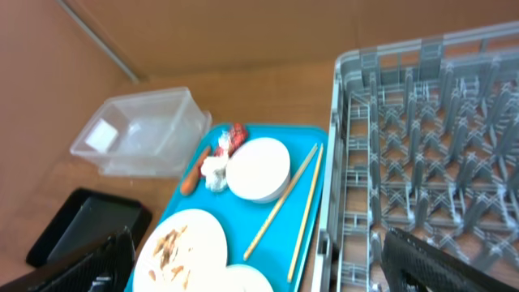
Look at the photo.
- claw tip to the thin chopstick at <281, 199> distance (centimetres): 36.8
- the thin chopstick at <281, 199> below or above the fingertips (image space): above
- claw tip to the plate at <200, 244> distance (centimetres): 40.3
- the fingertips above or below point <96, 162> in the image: below
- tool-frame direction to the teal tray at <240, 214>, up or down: down
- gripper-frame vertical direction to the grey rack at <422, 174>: down
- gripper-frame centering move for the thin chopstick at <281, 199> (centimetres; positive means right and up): [4.0, -20.4]
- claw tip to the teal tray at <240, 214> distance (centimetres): 39.4
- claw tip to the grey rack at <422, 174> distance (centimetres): 38.2
